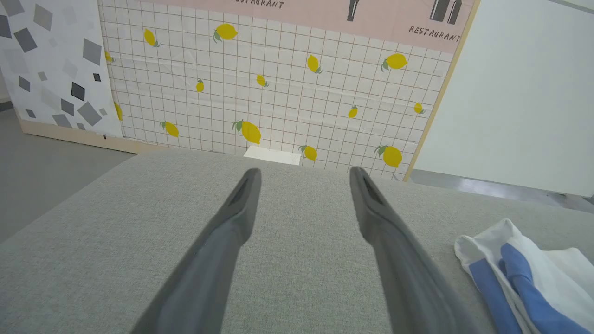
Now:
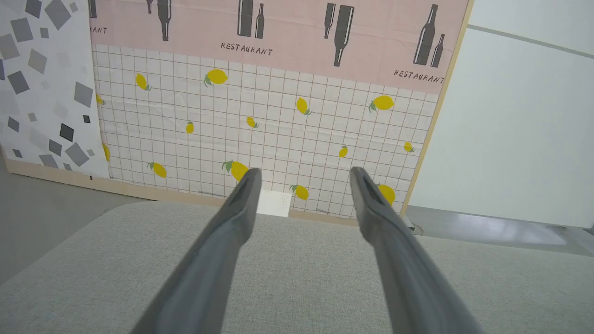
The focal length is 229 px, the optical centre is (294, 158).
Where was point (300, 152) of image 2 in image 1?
[310, 113]
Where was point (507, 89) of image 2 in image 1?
[524, 51]
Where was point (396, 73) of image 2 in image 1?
[411, 29]
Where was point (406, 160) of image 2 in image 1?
[415, 122]
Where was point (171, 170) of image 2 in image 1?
[183, 130]
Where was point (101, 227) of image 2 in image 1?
[130, 168]
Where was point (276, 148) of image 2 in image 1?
[286, 108]
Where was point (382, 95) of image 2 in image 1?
[395, 53]
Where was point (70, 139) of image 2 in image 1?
[82, 98]
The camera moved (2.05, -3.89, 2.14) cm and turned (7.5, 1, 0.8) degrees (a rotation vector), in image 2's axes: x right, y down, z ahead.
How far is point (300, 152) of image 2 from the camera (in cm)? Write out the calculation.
In image 1: (310, 113)
Lens distortion: small
With the camera's turn undone = (310, 113) rotated by (-7.5, -1, -0.8) degrees = (305, 143)
Parallax in y = 143 - 152 = -9 px, too small to triangulate
Depth ≈ 88.8 cm
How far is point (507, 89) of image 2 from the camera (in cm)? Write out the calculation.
In image 1: (524, 51)
Lens distortion: too large to triangulate
Depth ≈ 92.8 cm
